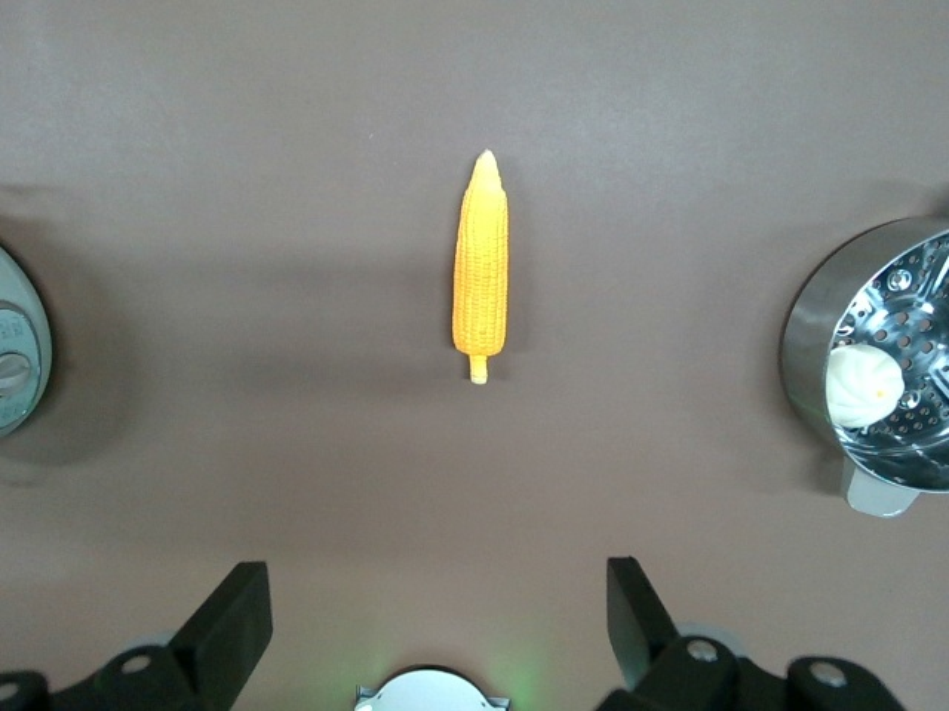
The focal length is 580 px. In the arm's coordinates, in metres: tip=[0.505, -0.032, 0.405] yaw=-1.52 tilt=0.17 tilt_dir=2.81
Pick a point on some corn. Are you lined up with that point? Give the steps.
Corn: at (479, 314)
Going straight down, the gripper lands at: (487, 314)
Offset right in the picture ≈ -0.007 m
Offset up in the picture ≈ 0.000 m
Picture right, in the arm's axes = (cos(yaw), sin(yaw)) = (cos(-1.52), sin(-1.52)) = (0.051, -0.999)
Picture up, in the arm's axes = (-sin(yaw), cos(yaw)) = (0.999, 0.051)
Move = offset right · picture right + offset up · picture up = -0.007 · (0.051, -0.999) + 0.000 · (0.999, 0.051) = (0.000, 0.007) m
Target = tip + move = (0.505, -0.032) + (0.000, 0.007) = (0.505, -0.025) m
Length of the move = √(0.000² + 0.007²) = 0.007 m
Lined up (within 0.02 m)? 0.007 < 0.02, so yes
